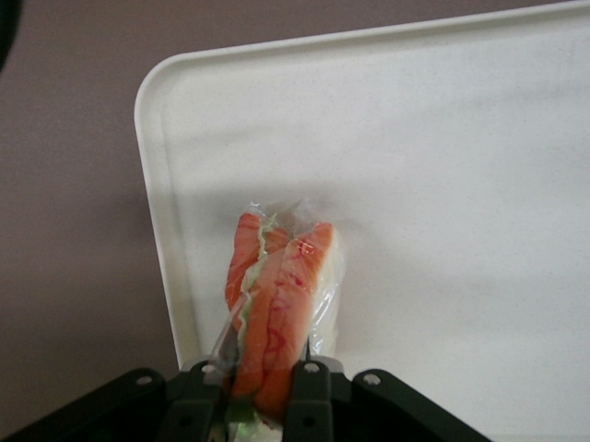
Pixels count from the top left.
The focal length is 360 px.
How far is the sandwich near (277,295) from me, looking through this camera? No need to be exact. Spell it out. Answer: fourteen centimetres
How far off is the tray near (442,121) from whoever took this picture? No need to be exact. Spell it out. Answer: nineteen centimetres
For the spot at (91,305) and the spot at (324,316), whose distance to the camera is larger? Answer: the spot at (91,305)
